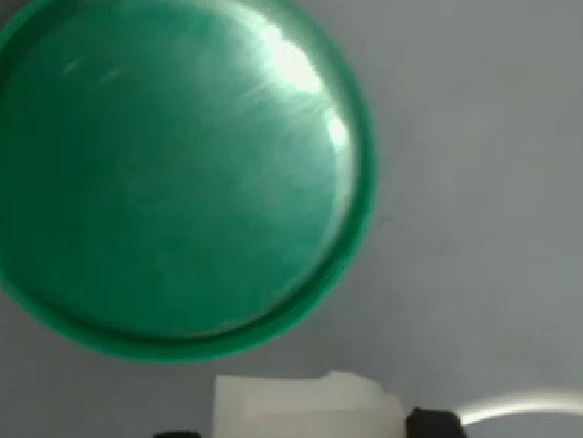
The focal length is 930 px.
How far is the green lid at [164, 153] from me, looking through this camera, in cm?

It's roughly 19.0 cm from the lens.

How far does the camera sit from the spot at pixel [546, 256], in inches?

Close to 8.2 in.

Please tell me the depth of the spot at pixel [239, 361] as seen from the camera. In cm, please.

The depth is 21.2 cm.

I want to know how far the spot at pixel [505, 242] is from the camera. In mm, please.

207 mm from the camera.

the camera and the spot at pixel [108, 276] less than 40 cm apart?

yes

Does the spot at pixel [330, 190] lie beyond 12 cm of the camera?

yes

